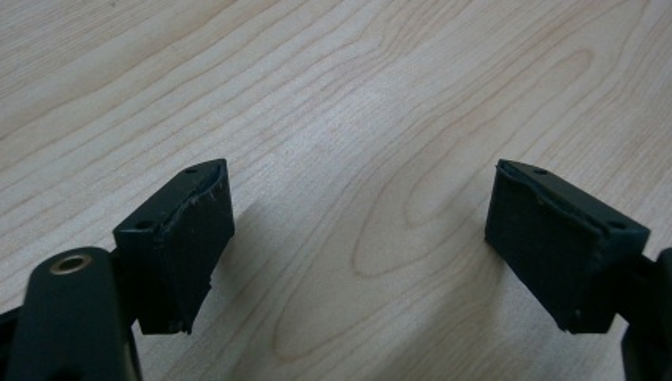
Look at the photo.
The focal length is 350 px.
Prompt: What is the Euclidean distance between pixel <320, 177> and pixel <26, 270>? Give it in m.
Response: 0.09 m

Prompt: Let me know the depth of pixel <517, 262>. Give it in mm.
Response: 79 mm

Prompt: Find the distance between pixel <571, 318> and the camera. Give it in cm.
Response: 7 cm

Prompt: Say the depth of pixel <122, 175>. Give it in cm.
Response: 11 cm

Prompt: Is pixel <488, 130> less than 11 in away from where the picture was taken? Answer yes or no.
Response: Yes

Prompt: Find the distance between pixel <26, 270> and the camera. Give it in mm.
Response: 98 mm

